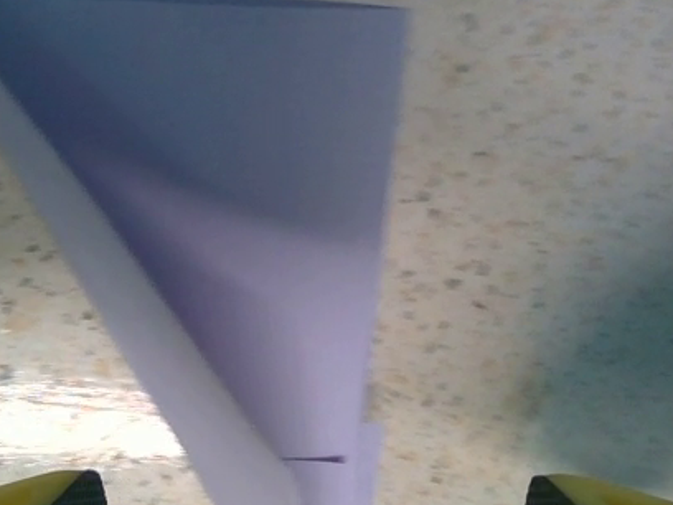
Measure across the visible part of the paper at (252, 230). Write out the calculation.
True size ≈ 7.7 cm
Edges: (104, 321), (392, 146)
Size in the image = √((392 − 104)² + (321 − 146)²) = 337 px
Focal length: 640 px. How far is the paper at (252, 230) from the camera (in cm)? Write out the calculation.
Distance = focal length × true size ÷ size in the image = 640 × 7.7 ÷ 337 = 14.6 cm
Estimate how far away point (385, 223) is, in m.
0.158
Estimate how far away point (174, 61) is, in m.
0.129
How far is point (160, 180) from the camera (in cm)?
13.4
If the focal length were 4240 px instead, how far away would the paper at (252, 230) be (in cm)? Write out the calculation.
Distance = focal length × true size ÷ size in the image = 4240 × 7.7 ÷ 337 = 96.9 cm
